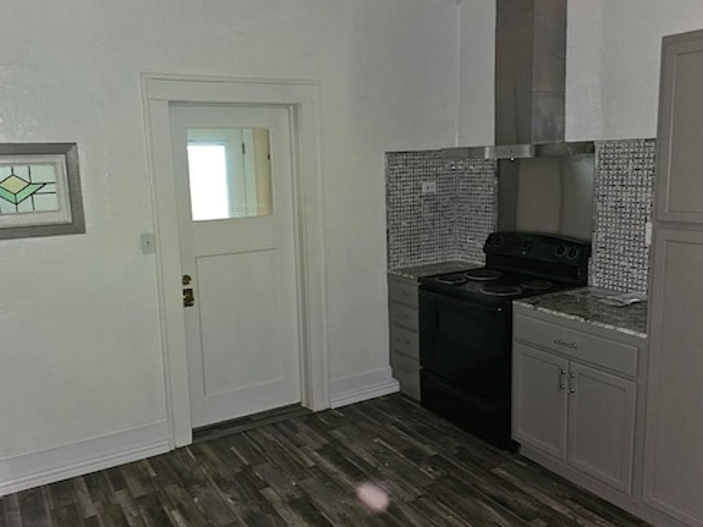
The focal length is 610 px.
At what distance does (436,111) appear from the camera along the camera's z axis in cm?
435

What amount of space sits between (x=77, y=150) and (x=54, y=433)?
4.95ft

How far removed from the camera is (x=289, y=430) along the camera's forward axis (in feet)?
12.5

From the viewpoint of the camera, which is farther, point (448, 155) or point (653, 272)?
point (448, 155)

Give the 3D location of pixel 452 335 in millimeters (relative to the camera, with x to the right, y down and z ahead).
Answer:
(615, 441, 3766)

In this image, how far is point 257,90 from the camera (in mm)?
3633

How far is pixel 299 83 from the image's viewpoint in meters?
3.77

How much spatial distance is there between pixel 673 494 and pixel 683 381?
1.66 ft

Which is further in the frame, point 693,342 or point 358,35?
point 358,35

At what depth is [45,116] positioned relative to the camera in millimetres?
3036

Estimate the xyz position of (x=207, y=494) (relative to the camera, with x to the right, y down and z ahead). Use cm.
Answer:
(-74, 119, 311)

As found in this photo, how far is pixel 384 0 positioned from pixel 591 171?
171cm

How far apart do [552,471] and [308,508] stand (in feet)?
4.26

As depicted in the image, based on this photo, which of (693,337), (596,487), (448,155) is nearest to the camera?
(693,337)

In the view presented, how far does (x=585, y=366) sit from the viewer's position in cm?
295

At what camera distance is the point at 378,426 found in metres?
3.87

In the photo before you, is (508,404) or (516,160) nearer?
(508,404)

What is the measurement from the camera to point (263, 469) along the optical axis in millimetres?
3350

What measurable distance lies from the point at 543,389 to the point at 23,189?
2822 millimetres

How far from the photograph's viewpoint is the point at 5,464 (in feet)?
10.2

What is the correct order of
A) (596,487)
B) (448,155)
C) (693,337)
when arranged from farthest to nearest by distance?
(448,155), (596,487), (693,337)

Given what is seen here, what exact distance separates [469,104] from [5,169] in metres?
2.94

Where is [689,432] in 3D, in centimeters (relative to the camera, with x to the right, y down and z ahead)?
(139, 70, 256)
